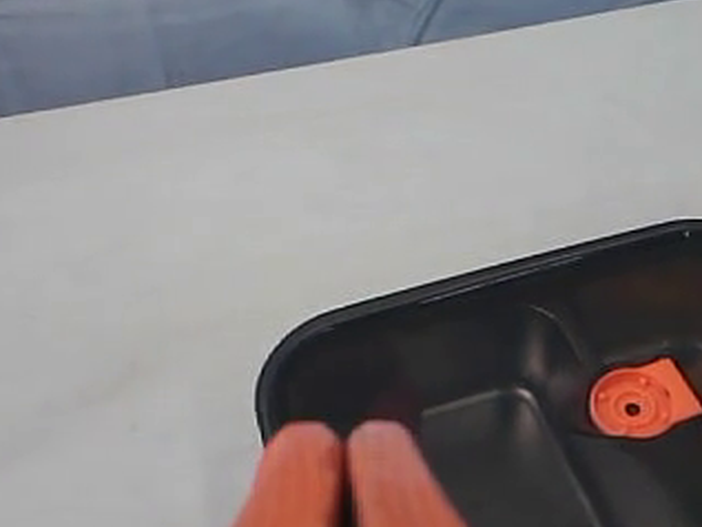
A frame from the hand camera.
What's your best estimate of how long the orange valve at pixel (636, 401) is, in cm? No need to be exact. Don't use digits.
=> four centimetres
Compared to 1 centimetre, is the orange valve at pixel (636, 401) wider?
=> yes
